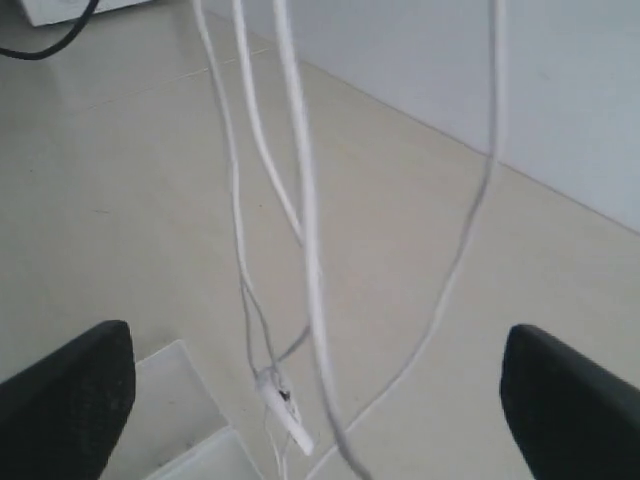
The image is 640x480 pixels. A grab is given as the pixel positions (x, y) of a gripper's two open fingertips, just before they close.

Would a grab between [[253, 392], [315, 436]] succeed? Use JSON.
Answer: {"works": true}

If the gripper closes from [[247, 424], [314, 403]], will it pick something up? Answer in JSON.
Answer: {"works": true}

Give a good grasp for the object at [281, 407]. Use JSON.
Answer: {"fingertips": [[258, 430], [307, 409]]}

